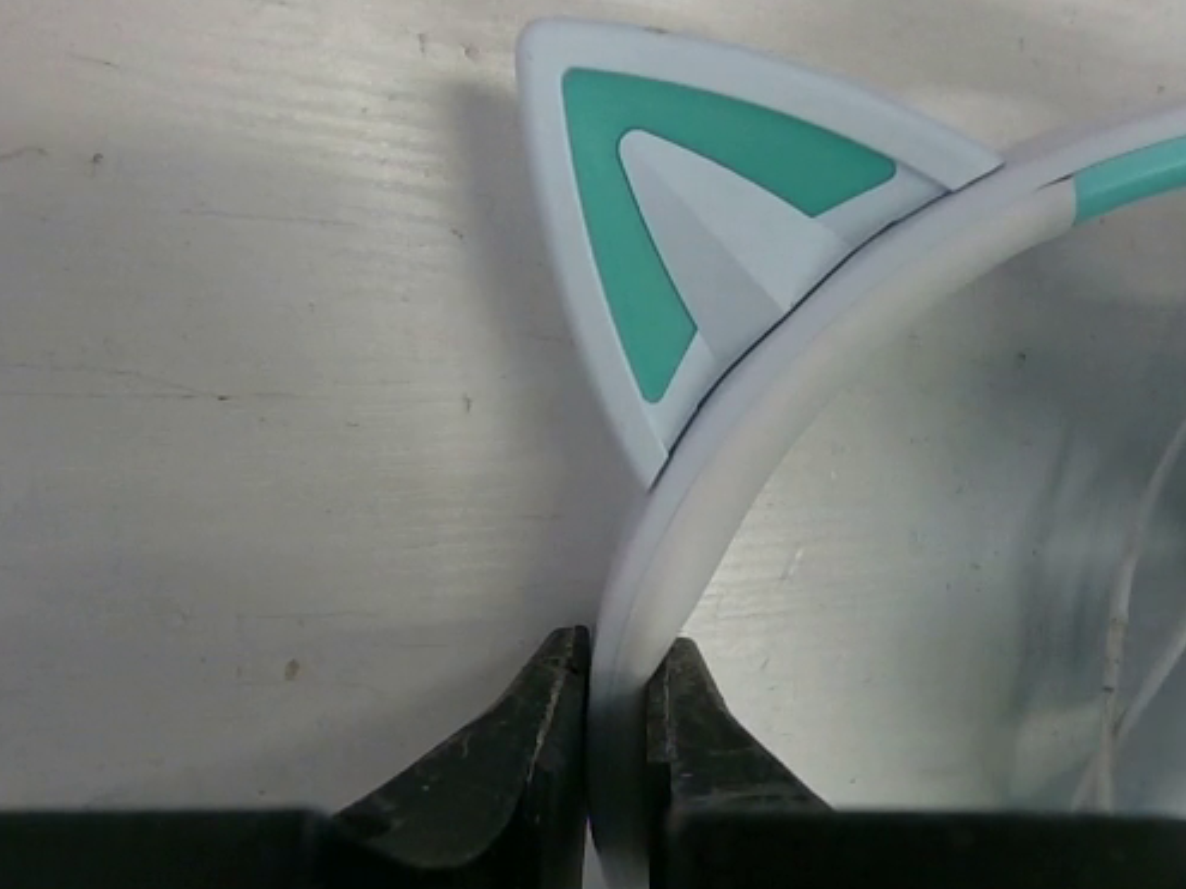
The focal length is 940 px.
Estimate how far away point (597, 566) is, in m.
0.150
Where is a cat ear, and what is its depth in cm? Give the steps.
Location: (712, 176)
Opposite edges: (553, 22), (801, 296)
Span in the image = √((801 − 553)² + (296 − 22)²) = 370 px
Real span ≈ 3.9 cm
Depth = focal length × real span / span in the image = 940 × 3.9 / 370 = 9.9 cm
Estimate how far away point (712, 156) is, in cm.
10.2
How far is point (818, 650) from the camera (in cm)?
17.1
